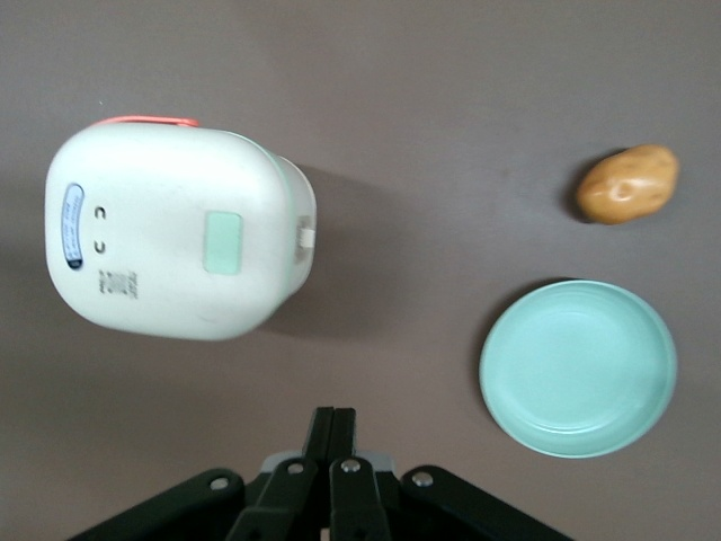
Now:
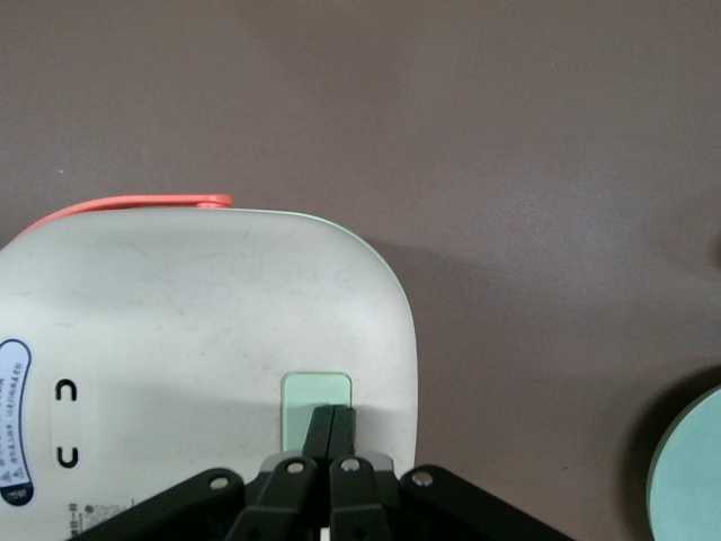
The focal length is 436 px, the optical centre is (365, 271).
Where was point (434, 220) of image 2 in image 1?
[354, 156]
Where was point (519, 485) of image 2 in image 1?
[401, 349]
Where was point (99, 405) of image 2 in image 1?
[115, 221]
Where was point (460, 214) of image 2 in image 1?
[373, 153]
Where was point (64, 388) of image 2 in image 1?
[99, 211]
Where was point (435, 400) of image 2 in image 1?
[346, 284]
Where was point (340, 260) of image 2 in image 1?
[242, 156]
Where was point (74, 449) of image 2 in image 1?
[103, 243]
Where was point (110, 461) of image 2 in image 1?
[120, 251]
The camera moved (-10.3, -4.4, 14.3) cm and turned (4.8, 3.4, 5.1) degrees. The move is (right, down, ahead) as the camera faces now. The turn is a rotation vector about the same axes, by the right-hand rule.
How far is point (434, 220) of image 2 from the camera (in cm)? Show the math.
Same point in image 1: (354, 156)
Lens distortion: small
Without the rotation = (354, 156) rotated by (-4.8, -3.4, -5.1) degrees = (320, 196)
Shift in x = 320 - 434 = -114 px
Pixels from centre = 320 - 365 = -45 px
Depth = (focal length * move right - pixels from centre * move ahead) / shift = (436 * (-10.3) - (-45) * 14.3) / (-114) = (-4490.8 - (-643.5)) / (-114) = -3847.3 / (-114) = 33.7 cm
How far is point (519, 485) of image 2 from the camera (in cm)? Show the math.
Same point in image 1: (401, 349)
Lens distortion: small
Without the rotation = (401, 349) rotated by (-4.8, -3.4, -5.1) degrees = (384, 385)
Shift in x = 384 - 519 = -135 px
Pixels from centre = 384 - 365 = 19 px
Depth = (focal length * move right - pixels from centre * move ahead) / shift = (436 * (-10.3) - 19 * 14.3) / (-135) = (-4490.8 - 271.7) / (-135) = -4762.5 / (-135) = 35.3 cm
